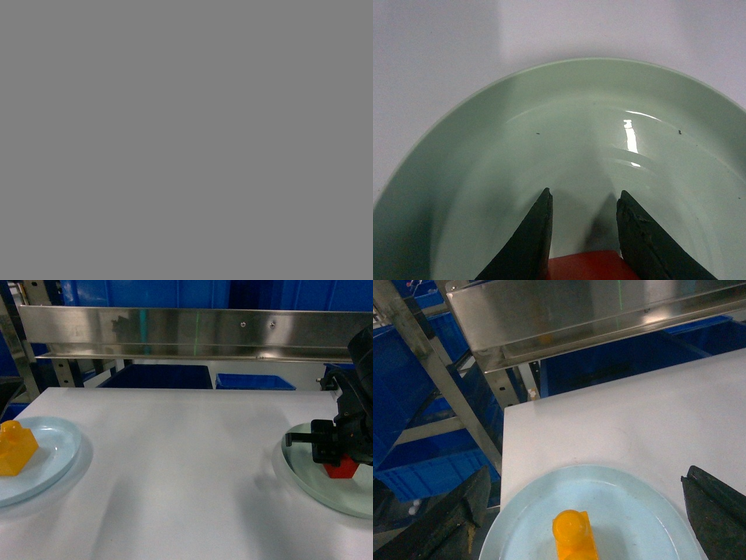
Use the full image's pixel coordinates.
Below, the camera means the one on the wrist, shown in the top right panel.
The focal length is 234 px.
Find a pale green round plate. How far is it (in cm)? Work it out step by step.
Position in the image: (565, 134)
Edge pixels: (559, 62), (559, 255)
Size in pixels = 255 - 62 = 193 px
Actual size: about 8.4 cm
Distance from the camera = focal length * actual size / size in pixels = 234 * 8.4 / 193 = 10.2 cm
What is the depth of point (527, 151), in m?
0.106
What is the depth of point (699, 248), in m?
0.104
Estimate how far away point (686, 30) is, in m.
0.126
